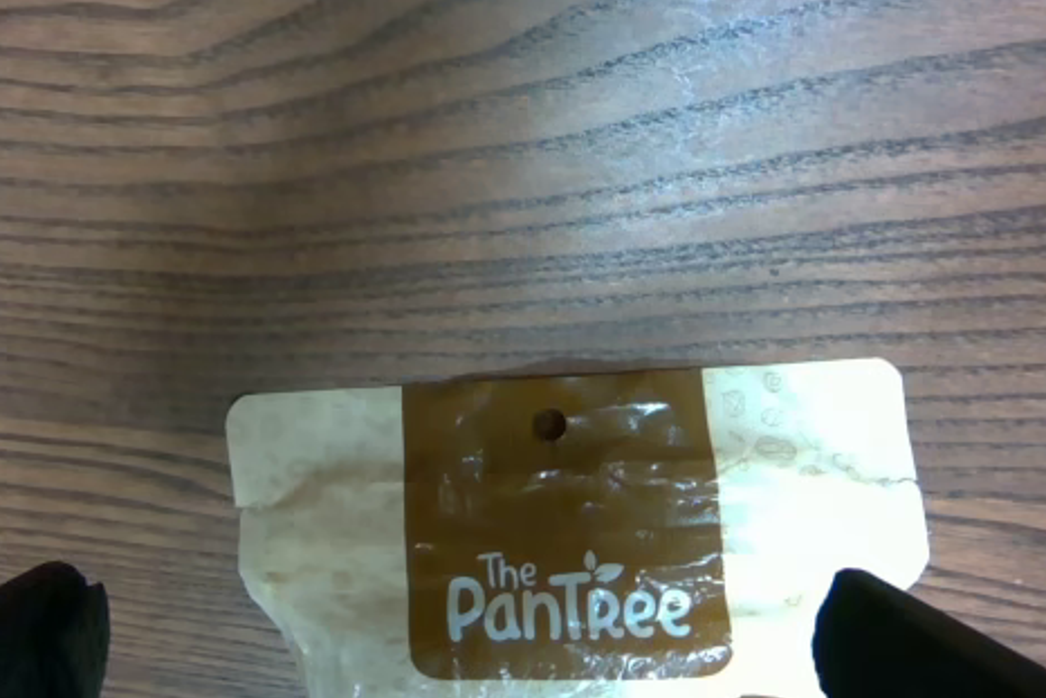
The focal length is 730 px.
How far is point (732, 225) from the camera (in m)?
0.158
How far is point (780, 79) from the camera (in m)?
0.149
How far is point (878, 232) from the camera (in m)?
0.156
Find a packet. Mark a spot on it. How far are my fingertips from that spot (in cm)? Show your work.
Where the fingertips would meet: pixel (431, 607), depth ≈ 9.5 cm
Packet: pixel (544, 550), depth ≈ 16.1 cm
Ahead = object depth - fingertip depth = 16.1 - 9.5 = 6.6 cm
Right of the fingertips ≈ 2.4 cm
Down from the fingertips ≈ 1.1 cm
Total distance = sqrt(ahead^2 + right^2 + down^2) = sqrt(6.6^2 + 2.4^2 + 1.1^2) = 7.1 cm
